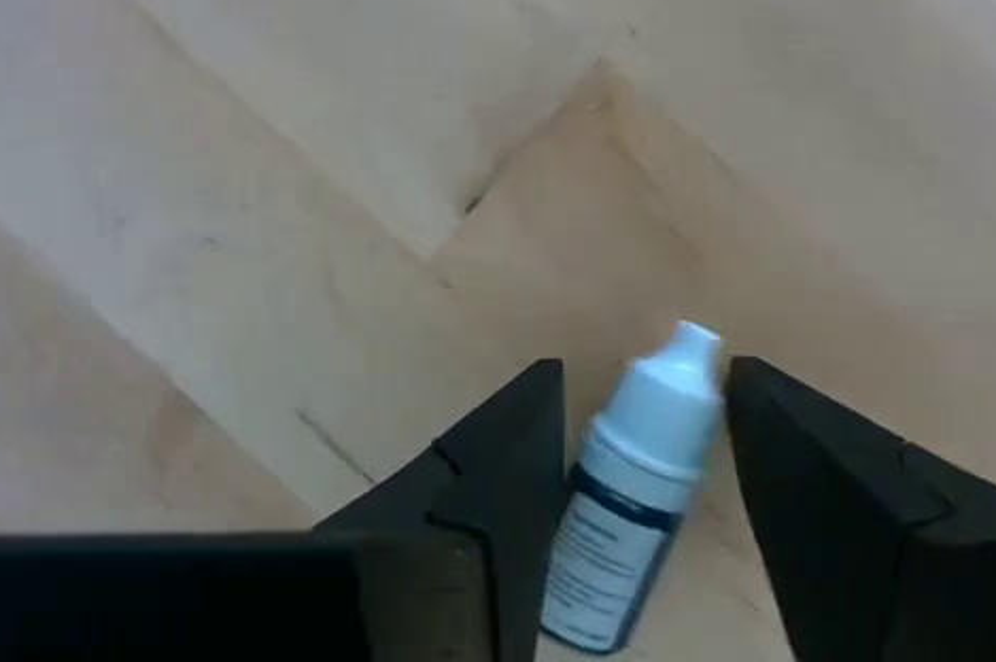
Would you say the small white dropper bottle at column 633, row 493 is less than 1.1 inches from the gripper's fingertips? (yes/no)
Yes
